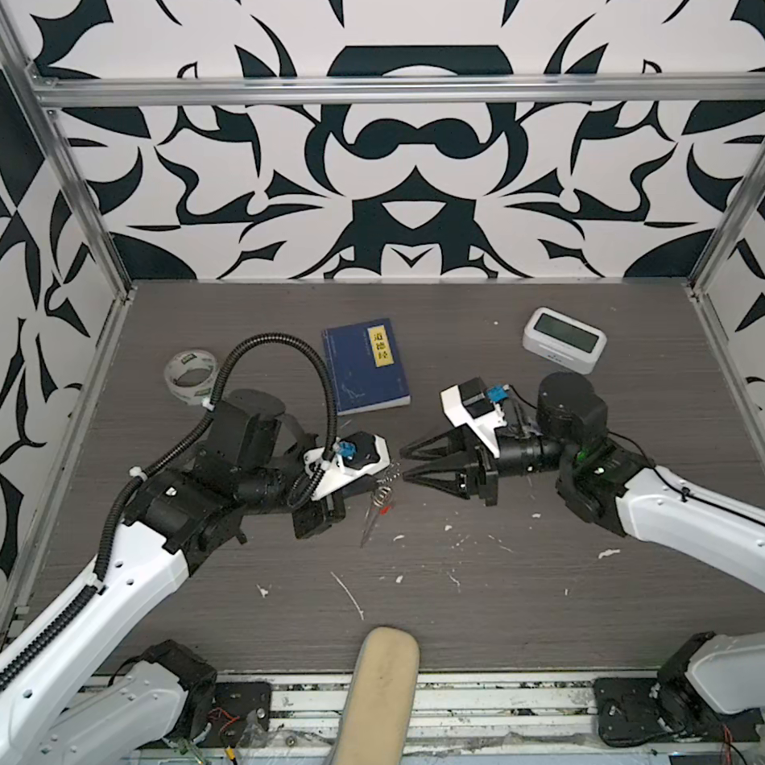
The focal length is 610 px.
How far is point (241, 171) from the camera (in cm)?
107.3
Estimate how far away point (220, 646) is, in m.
0.815
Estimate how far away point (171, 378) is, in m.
1.050
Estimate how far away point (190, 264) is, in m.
1.235
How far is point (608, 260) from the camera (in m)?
1.240
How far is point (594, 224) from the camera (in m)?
1.183
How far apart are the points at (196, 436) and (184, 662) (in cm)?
27.9
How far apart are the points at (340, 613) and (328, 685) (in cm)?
8.9
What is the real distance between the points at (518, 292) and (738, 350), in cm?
43.2
